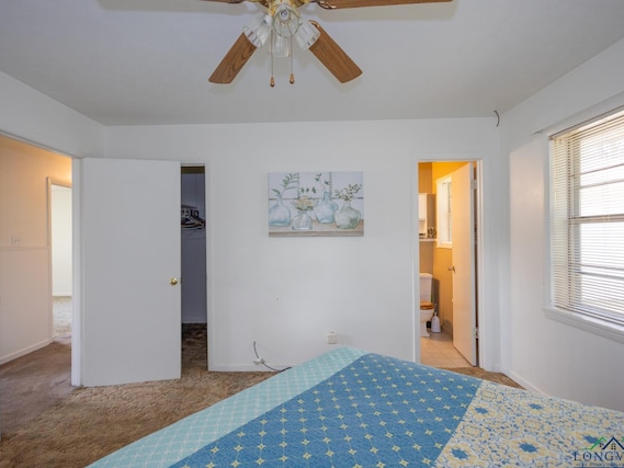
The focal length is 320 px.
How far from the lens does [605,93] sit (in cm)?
201

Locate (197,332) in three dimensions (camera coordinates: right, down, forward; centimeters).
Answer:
(-158, 136, 442)

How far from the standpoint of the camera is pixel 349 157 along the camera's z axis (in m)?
3.12

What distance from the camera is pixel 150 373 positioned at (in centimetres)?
288

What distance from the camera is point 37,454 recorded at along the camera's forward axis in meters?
1.93

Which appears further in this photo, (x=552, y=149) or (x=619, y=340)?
(x=552, y=149)

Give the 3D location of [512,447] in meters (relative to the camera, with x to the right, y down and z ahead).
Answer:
(0.64, 0.68, 1.05)

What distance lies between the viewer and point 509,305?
304cm

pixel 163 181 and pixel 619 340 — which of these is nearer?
pixel 619 340

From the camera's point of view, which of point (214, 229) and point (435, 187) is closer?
point (214, 229)

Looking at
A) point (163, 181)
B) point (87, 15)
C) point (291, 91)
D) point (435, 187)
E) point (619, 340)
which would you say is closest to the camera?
point (87, 15)

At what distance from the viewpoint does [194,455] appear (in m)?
0.99

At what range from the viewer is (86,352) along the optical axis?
2760 mm

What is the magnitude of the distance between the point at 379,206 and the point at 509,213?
1.15 m

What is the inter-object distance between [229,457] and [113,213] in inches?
98.4

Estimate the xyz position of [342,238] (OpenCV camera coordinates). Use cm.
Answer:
(29, 4, 311)

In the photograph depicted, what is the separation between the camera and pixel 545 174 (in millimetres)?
2518

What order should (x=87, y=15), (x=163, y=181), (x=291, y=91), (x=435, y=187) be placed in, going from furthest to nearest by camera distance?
(x=435, y=187) > (x=163, y=181) > (x=291, y=91) > (x=87, y=15)

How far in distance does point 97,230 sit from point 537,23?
340 cm

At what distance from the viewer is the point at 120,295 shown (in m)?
2.81

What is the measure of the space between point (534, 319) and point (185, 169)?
4337 mm

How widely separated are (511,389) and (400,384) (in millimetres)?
471

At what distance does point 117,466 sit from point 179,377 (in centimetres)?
216
